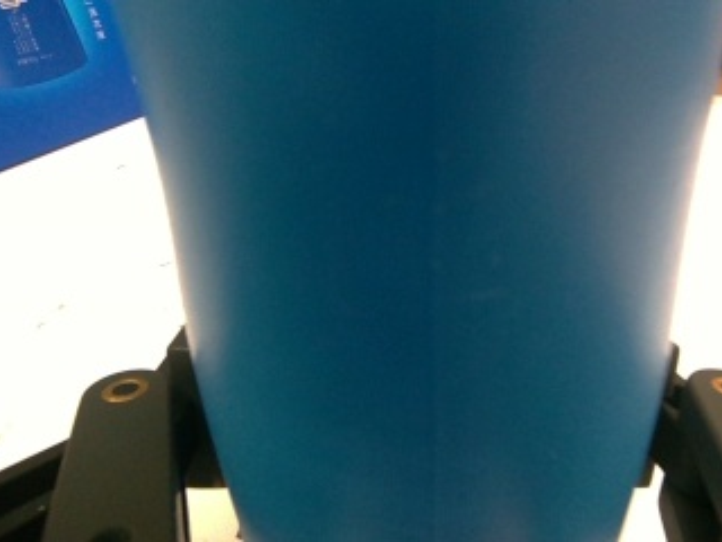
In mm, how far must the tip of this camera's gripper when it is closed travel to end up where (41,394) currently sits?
127

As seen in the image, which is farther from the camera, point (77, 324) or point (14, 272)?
point (14, 272)

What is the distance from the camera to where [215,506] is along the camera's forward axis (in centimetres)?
11.7

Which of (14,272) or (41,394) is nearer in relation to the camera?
(41,394)

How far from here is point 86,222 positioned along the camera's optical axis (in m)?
0.254

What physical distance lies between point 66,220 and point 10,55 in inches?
5.29

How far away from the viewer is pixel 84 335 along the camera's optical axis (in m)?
0.182

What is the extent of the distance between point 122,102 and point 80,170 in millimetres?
89

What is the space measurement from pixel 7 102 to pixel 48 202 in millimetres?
91

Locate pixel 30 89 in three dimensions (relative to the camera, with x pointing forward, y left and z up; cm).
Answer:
(31.9, 21.8, 12.0)

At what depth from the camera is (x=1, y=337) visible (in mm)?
185

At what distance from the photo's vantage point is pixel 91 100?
35.4 centimetres

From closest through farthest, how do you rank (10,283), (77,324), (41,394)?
1. (41,394)
2. (77,324)
3. (10,283)

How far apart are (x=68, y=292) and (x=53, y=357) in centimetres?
4.0

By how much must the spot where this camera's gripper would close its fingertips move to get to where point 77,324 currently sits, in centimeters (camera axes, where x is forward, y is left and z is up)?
(7.5, 11.7, -1.4)

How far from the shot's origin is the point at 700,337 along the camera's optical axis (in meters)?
0.156

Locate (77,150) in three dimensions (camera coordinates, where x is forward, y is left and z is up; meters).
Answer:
(0.344, 0.201, 0.086)

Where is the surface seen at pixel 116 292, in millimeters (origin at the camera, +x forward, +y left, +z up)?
(203, 102, -9)

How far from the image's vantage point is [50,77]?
32.7 centimetres

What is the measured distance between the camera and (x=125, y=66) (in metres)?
0.368

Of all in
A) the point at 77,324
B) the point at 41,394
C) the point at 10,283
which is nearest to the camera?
the point at 41,394

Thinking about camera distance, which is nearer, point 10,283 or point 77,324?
point 77,324

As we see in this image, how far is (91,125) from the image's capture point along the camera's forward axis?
360mm

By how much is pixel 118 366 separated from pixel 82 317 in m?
0.039

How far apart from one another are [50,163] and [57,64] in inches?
2.67
